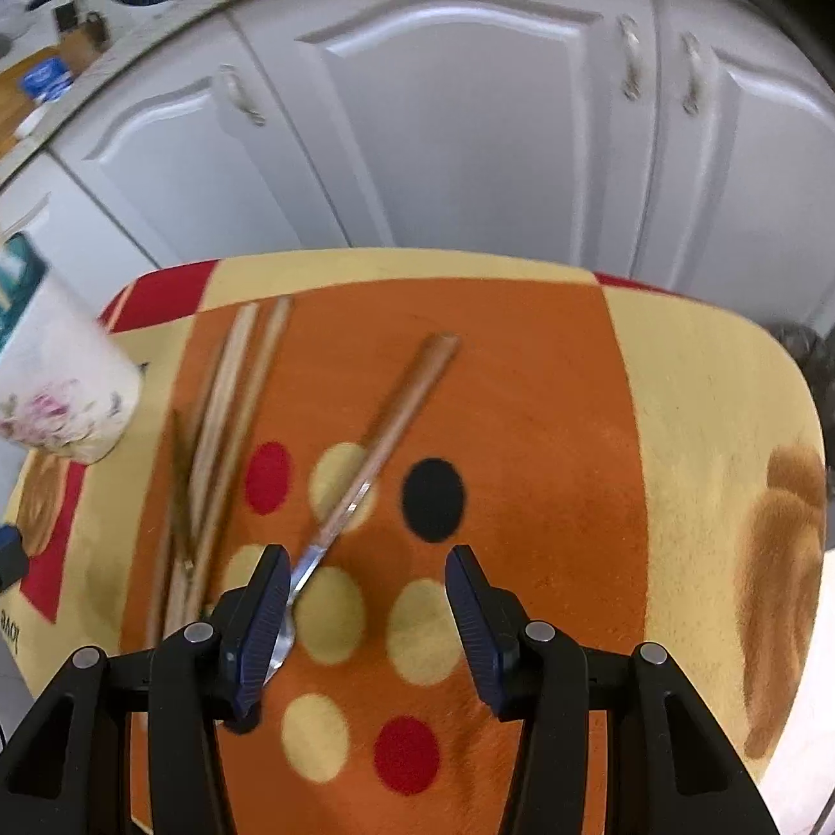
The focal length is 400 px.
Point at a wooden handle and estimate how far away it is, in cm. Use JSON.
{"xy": [434, 358], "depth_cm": 17.6}
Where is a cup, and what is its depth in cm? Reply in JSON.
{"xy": [42, 375], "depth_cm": 16.8}
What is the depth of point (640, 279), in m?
0.443
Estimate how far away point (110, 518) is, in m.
0.217
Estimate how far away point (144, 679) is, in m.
0.065
